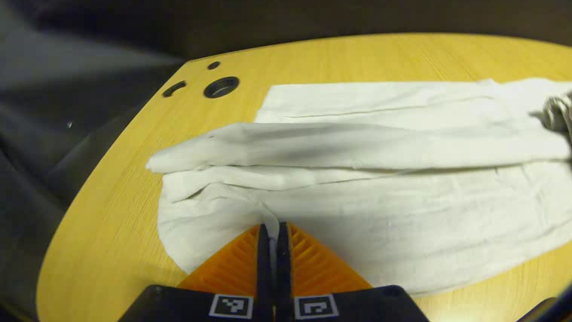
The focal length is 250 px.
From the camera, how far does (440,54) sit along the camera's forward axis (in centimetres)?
23.4

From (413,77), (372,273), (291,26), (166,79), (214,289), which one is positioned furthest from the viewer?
(166,79)

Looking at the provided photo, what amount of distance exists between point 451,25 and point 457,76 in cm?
14.1

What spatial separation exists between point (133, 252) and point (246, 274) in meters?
0.131

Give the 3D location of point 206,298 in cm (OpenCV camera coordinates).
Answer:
(-2.7, 5.8, 7.1)

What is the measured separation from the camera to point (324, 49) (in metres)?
0.295

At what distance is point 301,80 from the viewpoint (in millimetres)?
261

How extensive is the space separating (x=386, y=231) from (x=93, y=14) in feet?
1.620

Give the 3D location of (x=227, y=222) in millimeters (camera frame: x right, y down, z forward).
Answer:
(-39, 49, 159)

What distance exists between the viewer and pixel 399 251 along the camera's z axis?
126 millimetres

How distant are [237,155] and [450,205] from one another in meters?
0.161

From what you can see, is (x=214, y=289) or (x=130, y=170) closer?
(x=214, y=289)

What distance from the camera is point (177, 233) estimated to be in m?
0.161

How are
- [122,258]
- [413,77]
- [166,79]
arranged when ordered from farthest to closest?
[166,79]
[413,77]
[122,258]

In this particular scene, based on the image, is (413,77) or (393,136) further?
(413,77)

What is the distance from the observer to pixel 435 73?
0.215 m

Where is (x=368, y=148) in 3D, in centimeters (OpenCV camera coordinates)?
(5.8, -0.9, 16.4)

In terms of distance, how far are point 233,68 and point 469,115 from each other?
30.8 cm

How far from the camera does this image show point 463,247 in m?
0.113

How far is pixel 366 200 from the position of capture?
15.2 centimetres

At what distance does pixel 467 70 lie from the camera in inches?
8.13

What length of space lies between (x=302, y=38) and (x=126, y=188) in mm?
324
